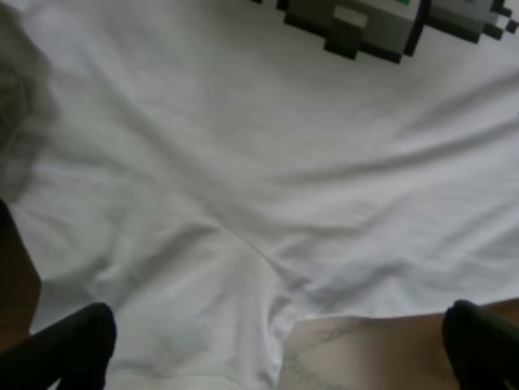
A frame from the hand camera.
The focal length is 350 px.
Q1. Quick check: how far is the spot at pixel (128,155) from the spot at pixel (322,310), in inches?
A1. 6.3 in.

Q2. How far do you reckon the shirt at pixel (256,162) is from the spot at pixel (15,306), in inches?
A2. 7.5 in.

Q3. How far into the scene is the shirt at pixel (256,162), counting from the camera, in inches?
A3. 8.4 in.

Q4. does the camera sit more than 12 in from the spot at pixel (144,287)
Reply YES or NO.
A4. NO.

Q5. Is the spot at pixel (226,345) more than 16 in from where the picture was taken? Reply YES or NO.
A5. NO.

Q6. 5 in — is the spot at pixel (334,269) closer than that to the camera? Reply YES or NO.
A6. NO.

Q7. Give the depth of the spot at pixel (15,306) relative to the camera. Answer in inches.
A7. 9.6 in.

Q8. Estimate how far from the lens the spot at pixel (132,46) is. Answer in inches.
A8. 8.1 in.

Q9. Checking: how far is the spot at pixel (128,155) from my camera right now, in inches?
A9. 8.6 in.

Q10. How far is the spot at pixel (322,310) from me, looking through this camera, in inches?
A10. 9.1 in.

